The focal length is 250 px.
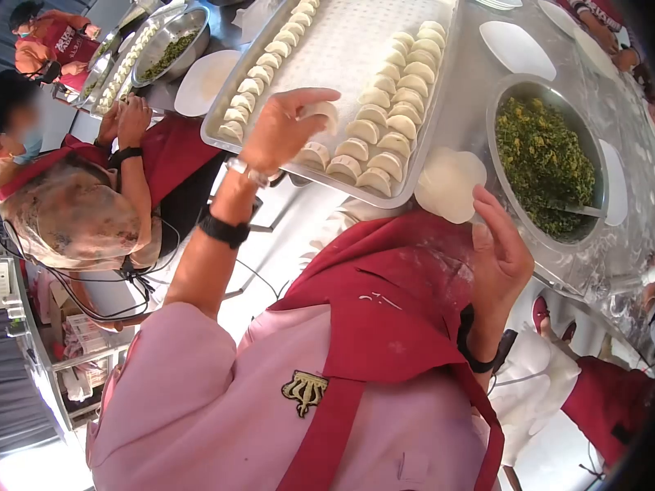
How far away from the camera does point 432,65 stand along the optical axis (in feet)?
1.102

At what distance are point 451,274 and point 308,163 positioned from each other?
321mm

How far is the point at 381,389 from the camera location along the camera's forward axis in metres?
0.186

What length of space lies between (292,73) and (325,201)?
0.539 meters

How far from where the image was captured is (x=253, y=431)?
126 mm

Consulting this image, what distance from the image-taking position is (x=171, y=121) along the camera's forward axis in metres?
0.600

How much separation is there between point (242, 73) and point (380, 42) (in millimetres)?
294

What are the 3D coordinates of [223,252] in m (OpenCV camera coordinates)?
(-0.117, 0.008, 0.267)

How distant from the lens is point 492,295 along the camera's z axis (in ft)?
0.689

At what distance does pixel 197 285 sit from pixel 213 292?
0.082 ft

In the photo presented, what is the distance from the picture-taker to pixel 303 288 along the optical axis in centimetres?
38.8

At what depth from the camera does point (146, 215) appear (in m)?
0.449

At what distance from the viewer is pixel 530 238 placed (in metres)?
0.323

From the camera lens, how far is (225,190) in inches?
9.50

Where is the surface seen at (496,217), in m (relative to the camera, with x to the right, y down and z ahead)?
(0.168, -0.025, 0.207)

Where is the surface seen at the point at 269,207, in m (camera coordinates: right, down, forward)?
(-0.254, -0.165, 1.065)

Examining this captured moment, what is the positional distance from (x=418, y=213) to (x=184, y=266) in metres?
0.415
